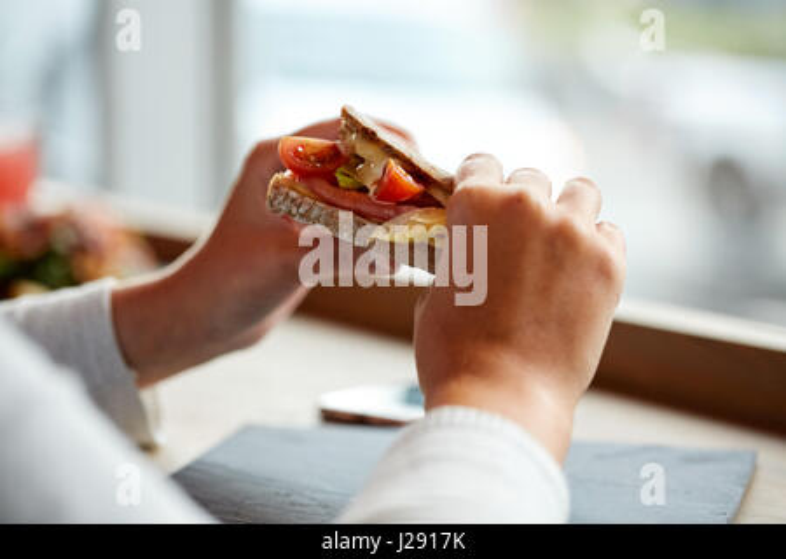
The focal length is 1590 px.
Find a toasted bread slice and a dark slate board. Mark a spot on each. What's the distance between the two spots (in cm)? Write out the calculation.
Toasted bread slice: pixel (329, 217), depth ≈ 71.8 cm
Dark slate board: pixel (353, 453), depth ≈ 79.2 cm
Offset across the image ≈ 11.5 cm
Depth offset = 79.2 - 71.8 = 7.4 cm
Total distance = sqrt(offset across the image^2 + depth offset^2) = sqrt(11.5^2 + 7.4^2) = 13.7 cm
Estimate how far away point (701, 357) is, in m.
0.866
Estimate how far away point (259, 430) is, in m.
0.826
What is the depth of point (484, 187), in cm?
60.7
